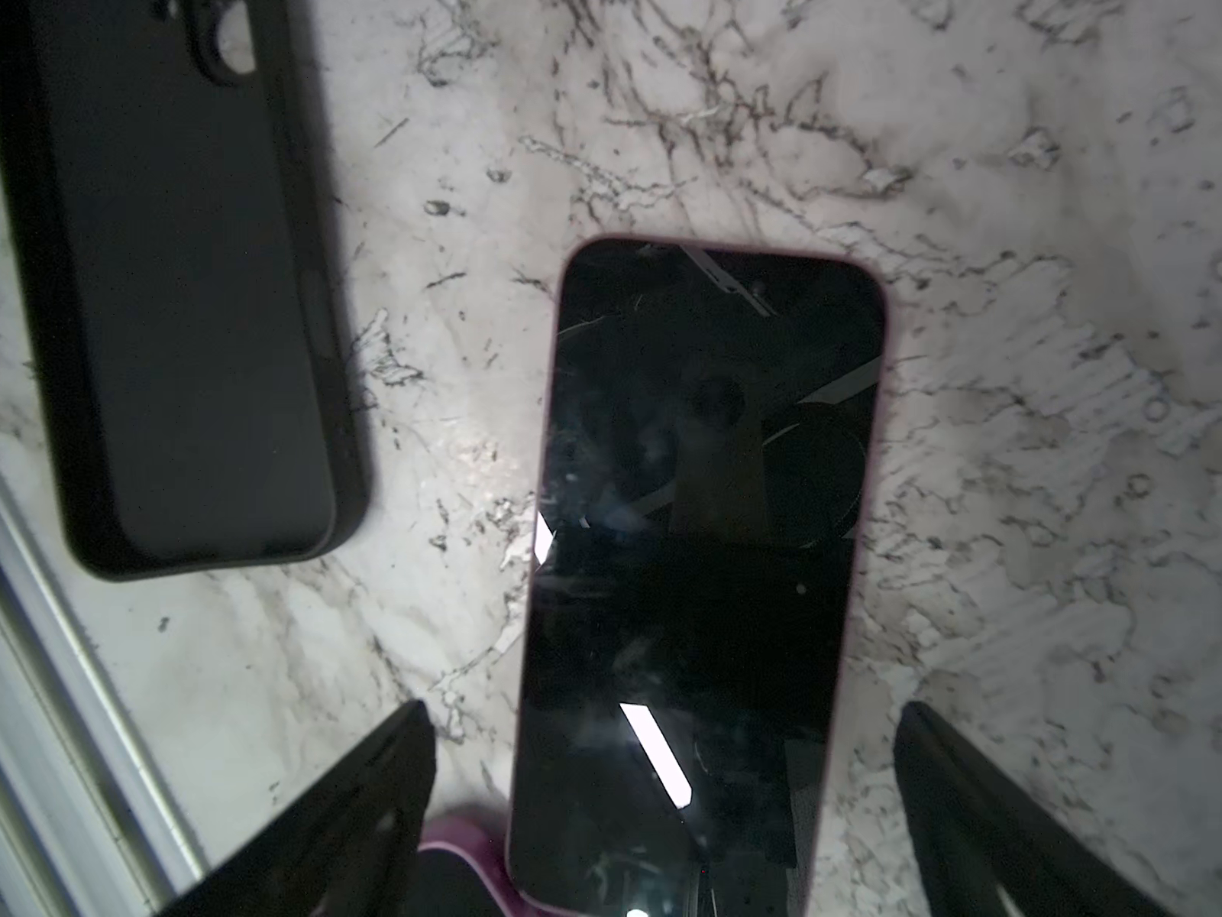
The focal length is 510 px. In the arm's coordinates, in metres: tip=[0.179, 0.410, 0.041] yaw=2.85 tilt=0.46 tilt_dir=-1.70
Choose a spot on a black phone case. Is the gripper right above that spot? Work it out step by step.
Black phone case: pixel (169, 277)
Where the gripper would land: (670, 668)
Gap right in the picture ~ -0.119 m
Gap up in the picture ~ 0.087 m
Picture right, in the arm's axes = (cos(yaw), sin(yaw)) = (cos(2.85), sin(2.85)) = (-0.958, 0.287)
Picture up, in the arm's axes = (-sin(yaw), cos(yaw)) = (-0.287, -0.958)
Move = gap right * picture right + gap up * picture up = -0.119 * (-0.958, 0.287) + 0.087 * (-0.287, -0.958) = (0.089, -0.117) m
Target = tip + move = (0.179, 0.410) + (0.089, -0.117) = (0.268, 0.293) m
Distance to move = sqrt(0.089**2 + (-0.117)**2) = 0.147 m
Lined up (within 0.02 m)? 0.147 >= 0.02, so no
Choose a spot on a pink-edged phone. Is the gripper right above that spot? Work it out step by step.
Pink-edged phone: pixel (700, 556)
Where the gripper would land: (670, 668)
Gap right in the picture ~ 0.007 m
Gap up in the picture ~ 0.025 m
Picture right, in the arm's axes = (cos(yaw), sin(yaw)) = (cos(2.85), sin(2.85)) = (-0.958, 0.287)
Picture up, in the arm's axes = (-sin(yaw), cos(yaw)) = (-0.287, -0.958)
Move = gap right * picture right + gap up * picture up = 0.007 * (-0.958, 0.287) + 0.025 * (-0.287, -0.958) = (-0.014, -0.022) m
Target = tip + move = (0.179, 0.410) + (-0.014, -0.022) = (0.165, 0.388) m
Distance to move = sqrt((-0.014)**2 + (-0.022)**2) = 0.026 m
Lined up (within 0.02 m)? 0.026 >= 0.02, so no
